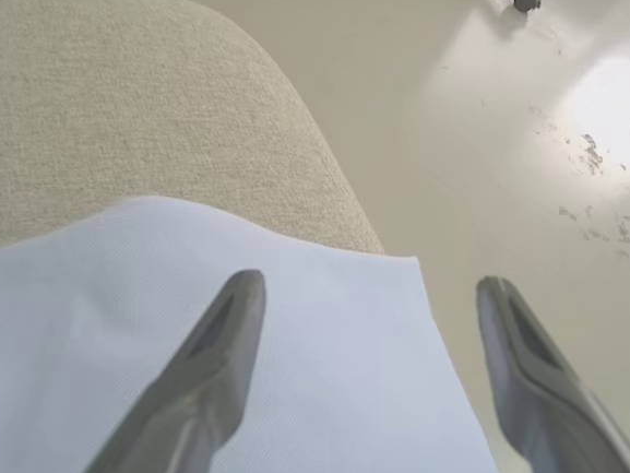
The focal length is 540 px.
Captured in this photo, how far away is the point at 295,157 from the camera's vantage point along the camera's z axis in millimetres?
292

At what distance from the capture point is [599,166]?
99.1cm

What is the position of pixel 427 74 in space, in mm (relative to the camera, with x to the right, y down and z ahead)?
(211, -301, 993)

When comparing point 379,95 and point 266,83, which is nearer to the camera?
point 266,83

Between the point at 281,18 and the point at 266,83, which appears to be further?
the point at 281,18

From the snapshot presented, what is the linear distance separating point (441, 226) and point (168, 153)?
1.990ft

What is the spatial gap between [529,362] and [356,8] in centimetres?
106.8

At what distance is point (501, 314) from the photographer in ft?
0.304

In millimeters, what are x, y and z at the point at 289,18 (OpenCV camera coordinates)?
(-43, -391, 968)

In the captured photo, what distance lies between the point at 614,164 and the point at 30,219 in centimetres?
105.8

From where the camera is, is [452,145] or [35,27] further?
[452,145]

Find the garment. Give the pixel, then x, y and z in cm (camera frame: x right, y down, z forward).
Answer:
(11,415), at (-8.1, 4.8, 14.8)

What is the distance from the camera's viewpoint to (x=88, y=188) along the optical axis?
235 mm

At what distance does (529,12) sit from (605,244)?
2.078 feet

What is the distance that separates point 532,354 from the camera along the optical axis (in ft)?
0.272

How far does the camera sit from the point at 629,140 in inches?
41.98

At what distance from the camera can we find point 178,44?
313 mm

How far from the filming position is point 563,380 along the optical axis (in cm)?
7.7
